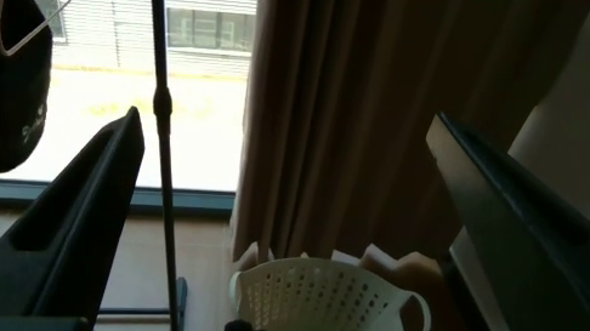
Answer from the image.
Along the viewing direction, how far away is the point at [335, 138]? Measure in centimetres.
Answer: Close to 111.9 centimetres.
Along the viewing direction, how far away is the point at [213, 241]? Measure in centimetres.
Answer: Close to 143.8 centimetres.
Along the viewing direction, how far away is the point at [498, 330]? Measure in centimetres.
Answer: Close to 127.8 centimetres.
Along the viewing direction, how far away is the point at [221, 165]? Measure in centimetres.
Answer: Close to 151.2 centimetres.
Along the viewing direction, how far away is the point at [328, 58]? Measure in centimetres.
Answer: Close to 98.0 centimetres.
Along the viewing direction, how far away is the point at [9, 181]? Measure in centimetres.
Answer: Close to 139.1 centimetres.
